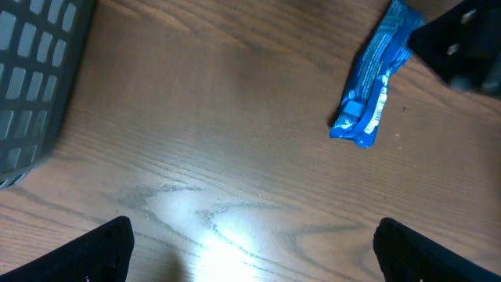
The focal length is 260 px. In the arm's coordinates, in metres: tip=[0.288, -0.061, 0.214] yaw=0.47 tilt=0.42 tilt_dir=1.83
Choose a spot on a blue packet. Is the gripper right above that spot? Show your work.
Blue packet: at (387, 54)
Where the gripper would land: (234, 159)
Error right in the image ≈ 0.175 m
Error up in the image ≈ 0.128 m
Image right, in the arm's axes = (cos(yaw), sin(yaw)) = (cos(0.47), sin(0.47)) = (0.892, 0.453)
Image up, in the arm's axes = (-sin(yaw), cos(yaw)) = (-0.453, 0.892)
Move = error right * image right + error up * image up = 0.175 * (0.892, 0.453) + 0.128 * (-0.453, 0.892) = (0.098, 0.193) m
New position = tip + move = (0.288, -0.061) + (0.098, 0.193) = (0.386, 0.132) m
Length of the move = sqrt(0.098^2 + 0.193^2) = 0.216 m
Lined up (within 0.02 m)? 0.216 >= 0.02, so no
